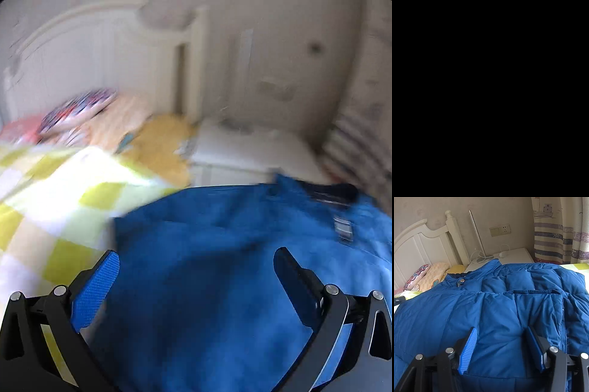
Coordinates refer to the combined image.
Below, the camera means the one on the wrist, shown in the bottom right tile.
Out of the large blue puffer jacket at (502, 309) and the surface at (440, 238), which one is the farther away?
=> surface at (440, 238)
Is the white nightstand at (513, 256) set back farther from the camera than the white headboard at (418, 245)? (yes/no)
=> no
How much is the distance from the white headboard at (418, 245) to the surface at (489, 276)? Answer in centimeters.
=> 107.6
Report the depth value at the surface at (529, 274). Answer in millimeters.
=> 198
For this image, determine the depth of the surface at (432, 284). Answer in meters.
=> 0.811
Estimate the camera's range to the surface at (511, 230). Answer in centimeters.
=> 79.6
